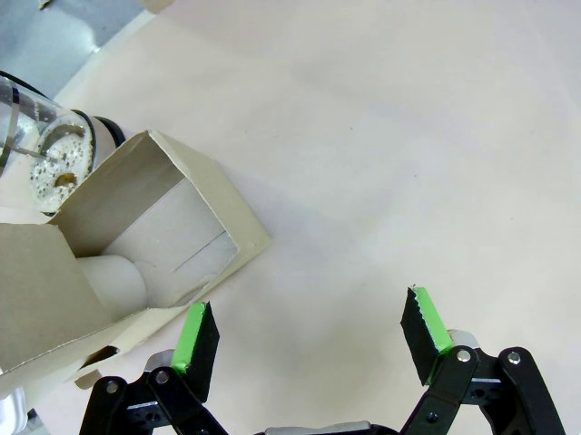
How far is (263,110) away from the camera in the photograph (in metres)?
0.253

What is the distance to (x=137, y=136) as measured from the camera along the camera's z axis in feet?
0.552

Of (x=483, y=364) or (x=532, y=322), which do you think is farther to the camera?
(x=532, y=322)

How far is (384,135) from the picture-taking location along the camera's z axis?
237 mm

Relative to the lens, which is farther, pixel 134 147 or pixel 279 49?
pixel 279 49

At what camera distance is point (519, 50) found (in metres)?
0.218

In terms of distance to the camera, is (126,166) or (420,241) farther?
(420,241)

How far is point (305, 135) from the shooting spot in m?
0.247

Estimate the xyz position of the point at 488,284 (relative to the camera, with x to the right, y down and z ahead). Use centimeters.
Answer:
(15.3, 4.8, 22.0)

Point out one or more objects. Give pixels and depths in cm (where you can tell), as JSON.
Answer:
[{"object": "glass pitcher", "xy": [44, 156]}, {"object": "brown cardboard carrier", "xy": [146, 237], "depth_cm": 26.5}]

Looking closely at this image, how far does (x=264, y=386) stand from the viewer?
0.804 feet

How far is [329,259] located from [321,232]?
0.021 m

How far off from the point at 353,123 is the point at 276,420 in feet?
0.816

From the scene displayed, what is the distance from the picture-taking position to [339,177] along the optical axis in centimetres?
24.2

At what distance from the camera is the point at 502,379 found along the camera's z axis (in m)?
0.077

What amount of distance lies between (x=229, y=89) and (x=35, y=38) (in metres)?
0.582

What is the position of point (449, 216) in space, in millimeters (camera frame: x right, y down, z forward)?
(119, -5, 227)

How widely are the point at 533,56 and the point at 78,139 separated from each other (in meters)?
0.386
